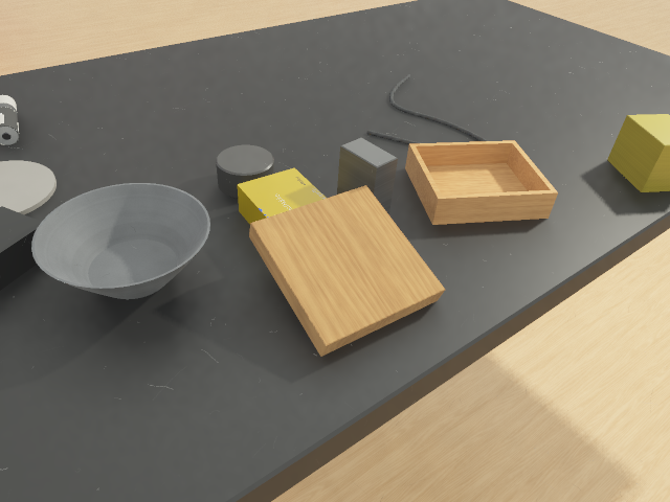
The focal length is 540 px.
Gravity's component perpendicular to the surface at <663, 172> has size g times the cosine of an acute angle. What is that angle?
90 degrees
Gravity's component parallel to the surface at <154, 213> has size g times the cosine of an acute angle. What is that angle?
37 degrees
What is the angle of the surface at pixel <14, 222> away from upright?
90 degrees
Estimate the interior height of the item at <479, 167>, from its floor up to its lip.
1in
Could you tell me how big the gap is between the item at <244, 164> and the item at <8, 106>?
8in
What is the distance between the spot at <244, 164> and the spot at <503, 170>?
10in
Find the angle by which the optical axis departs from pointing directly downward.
50 degrees
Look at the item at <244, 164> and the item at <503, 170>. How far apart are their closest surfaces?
5in
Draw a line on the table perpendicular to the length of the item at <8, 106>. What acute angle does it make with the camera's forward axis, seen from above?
64 degrees
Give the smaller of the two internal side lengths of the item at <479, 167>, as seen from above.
3in
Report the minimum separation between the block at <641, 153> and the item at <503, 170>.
4in
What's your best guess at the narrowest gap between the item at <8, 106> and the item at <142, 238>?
7in
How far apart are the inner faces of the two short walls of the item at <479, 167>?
4in
